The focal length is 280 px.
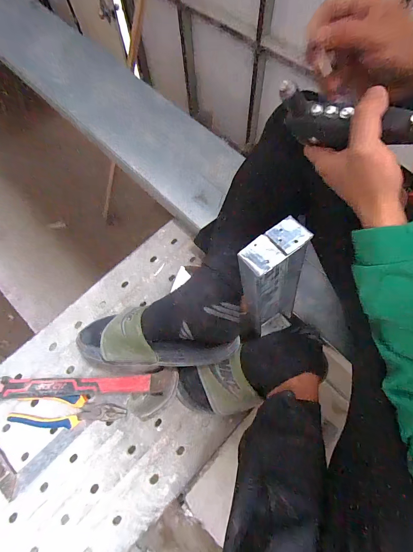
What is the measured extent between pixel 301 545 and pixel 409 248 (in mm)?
316

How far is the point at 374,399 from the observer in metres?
0.386

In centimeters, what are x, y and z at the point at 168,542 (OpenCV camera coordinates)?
(-27.8, 192.9, 202.8)

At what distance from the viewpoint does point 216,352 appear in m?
0.451

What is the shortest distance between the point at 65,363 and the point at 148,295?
203mm

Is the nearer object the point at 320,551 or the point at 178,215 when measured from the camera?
the point at 320,551

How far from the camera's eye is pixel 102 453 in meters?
0.487

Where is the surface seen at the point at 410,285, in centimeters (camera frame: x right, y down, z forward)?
(19.3, 0.9, 26.4)

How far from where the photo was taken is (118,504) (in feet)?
1.515

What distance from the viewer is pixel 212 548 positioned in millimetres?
2090

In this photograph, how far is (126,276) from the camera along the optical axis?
0.592 m

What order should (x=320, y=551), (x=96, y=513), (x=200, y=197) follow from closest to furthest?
(x=320, y=551) → (x=96, y=513) → (x=200, y=197)

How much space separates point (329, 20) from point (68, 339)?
607mm

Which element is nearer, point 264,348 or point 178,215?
point 264,348

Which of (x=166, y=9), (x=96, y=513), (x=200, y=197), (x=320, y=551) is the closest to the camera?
(x=320, y=551)

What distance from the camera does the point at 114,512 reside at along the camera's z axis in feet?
1.498

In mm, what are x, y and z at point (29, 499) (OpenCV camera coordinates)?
(-292, 370, 465)

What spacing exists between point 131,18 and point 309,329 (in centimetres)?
250.3

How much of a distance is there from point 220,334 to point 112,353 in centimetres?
17.9

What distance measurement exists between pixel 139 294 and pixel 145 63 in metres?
2.302

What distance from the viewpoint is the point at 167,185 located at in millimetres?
609

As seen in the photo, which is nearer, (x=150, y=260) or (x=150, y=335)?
(x=150, y=335)

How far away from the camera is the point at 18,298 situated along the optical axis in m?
2.194
